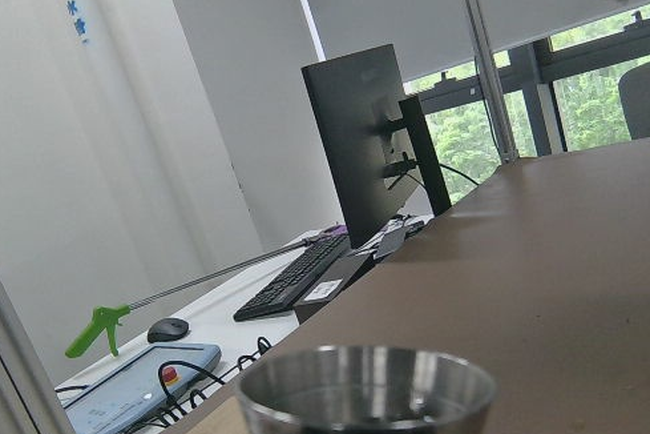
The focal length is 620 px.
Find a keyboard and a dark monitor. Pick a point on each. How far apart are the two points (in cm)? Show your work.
Keyboard: pixel (275, 298), depth ≈ 131.0 cm
Dark monitor: pixel (360, 105), depth ≈ 115.8 cm
Difference across the image ≈ 40.6 cm
Depth difference = 131.0 − 115.8 = 15.2 cm
Distance = √(difference across the image² + depth difference²) = √(40.6² + 15.2²) = 43.4 cm
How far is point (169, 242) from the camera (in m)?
2.753
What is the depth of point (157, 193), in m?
2.692
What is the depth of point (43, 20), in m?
2.629
